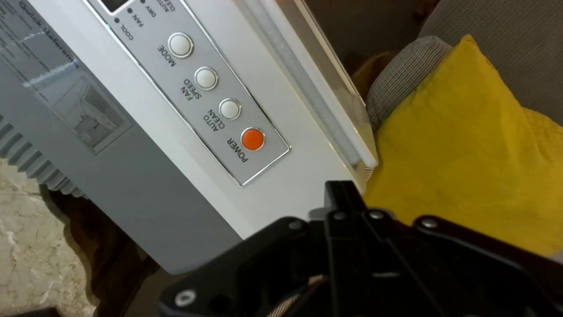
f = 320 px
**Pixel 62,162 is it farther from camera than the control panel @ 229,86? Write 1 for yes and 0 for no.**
1

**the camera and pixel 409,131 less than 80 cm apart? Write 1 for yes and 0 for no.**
1

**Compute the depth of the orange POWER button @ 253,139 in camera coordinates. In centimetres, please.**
23.2 cm

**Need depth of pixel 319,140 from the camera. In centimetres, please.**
24.3 cm

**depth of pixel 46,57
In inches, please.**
9.0 in

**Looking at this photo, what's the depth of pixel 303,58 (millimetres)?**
231 mm

